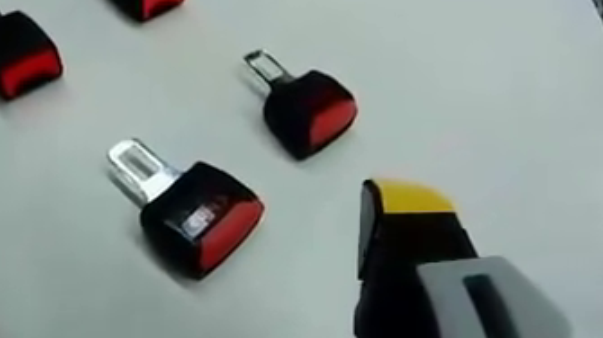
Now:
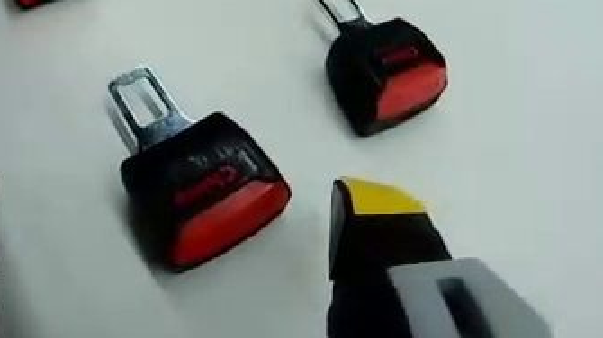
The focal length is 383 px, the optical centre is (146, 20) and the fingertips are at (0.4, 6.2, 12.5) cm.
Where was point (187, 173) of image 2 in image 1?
[190, 206]
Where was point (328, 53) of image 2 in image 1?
[264, 104]
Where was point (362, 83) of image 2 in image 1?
[295, 122]
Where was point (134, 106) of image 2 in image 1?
[130, 168]
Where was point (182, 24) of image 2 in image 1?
[145, 97]
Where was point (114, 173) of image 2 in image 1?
[132, 218]
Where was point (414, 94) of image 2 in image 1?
[334, 123]
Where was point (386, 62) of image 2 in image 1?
[310, 104]
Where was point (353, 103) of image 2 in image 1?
[289, 137]
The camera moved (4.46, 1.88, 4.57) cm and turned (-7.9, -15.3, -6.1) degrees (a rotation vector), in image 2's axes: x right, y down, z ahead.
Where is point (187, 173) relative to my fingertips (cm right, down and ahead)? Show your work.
In image 1: (190, 206)
Lens distortion: large, but it has little effect on this depth
Corrected for the turn = (190, 206) rotated by (7.9, 15.3, 6.1) degrees = (276, 162)
Disparity in x = 276 - 187 = 89 px
Pixels from centre = 276 - 146 = 130 px
Depth = (focal length × move right - pixels from centre × move ahead) / disparity = (383 × 4.46 - 130 × 4.57) / 89 = (1708.18 - 594.1) / 89 = 1114.08 / 89 = 12.5 cm
Right of the camera ≈ 1.4 cm
Down from the camera ≈ 5.4 cm
From the fingertips = (right, down, depth) - fingertips = (1.4, 5.4, 12.5) - (0.4, 6.2, 12.5) = (1.0, -0.8, 0.0) cm
Between the fingers? yes
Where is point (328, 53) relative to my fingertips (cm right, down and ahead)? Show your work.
In image 1: (264, 104)
Lens distortion: too large to triangulate
Depth by eye ≈ 16.5 cm
Right of the camera ≈ 8.5 cm
Down from the camera ≈ 1.5 cm
From the fingertips = (right, down, depth) - fingertips = (8.5, 1.5, 16.5) - (0.4, 6.2, 12.5) = (8.1, -4.7, 4.0) cm
Between the fingers? no
